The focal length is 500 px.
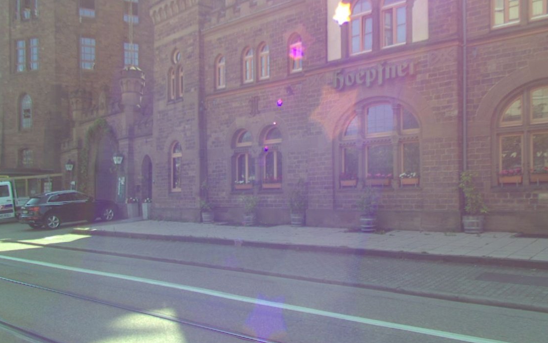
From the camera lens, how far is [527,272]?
30.0ft

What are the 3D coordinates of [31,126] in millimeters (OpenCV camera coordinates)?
(-16570, -2995, 33087)

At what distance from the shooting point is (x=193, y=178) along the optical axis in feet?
67.6

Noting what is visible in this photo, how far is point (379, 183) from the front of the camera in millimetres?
15438

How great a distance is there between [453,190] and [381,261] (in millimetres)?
4420

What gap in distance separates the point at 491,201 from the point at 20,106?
31.6 meters

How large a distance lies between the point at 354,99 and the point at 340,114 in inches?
27.1

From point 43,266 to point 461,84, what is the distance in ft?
38.8

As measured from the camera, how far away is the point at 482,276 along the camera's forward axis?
9.07 meters

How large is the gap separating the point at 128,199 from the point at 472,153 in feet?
54.6

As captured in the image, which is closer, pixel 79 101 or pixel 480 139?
pixel 480 139

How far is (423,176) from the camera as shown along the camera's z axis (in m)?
14.5

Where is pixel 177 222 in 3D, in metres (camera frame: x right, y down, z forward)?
(-4.14, 2.14, 20.82)

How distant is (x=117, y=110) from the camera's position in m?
26.5

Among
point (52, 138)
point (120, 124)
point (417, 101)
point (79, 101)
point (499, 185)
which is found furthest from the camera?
point (52, 138)

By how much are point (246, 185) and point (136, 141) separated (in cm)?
813

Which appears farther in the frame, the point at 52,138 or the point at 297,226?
the point at 52,138

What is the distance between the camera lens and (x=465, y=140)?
14.1 meters

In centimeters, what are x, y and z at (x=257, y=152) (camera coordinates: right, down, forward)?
(-67, -69, 1896)

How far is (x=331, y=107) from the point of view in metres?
16.4

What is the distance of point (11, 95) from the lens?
111ft

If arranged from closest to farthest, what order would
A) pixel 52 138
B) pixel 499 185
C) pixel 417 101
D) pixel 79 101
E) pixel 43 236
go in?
pixel 499 185
pixel 417 101
pixel 43 236
pixel 79 101
pixel 52 138
